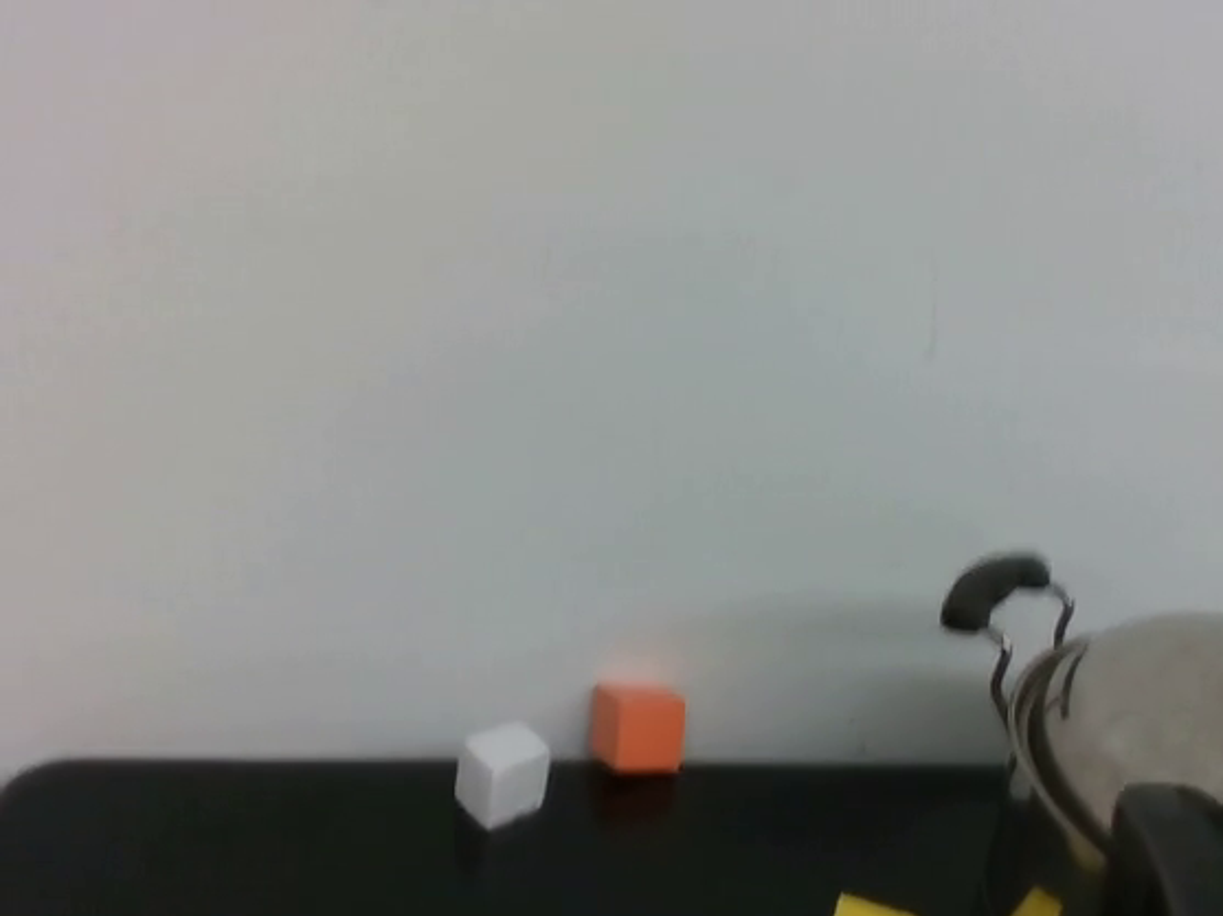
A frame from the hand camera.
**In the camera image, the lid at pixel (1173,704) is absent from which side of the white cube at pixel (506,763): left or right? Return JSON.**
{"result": "left"}

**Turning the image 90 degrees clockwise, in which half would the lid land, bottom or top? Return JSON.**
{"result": "bottom"}

